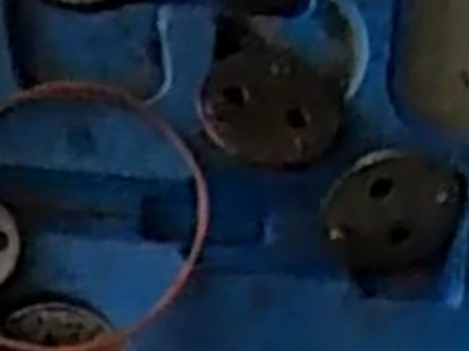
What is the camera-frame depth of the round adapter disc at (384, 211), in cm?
40.3
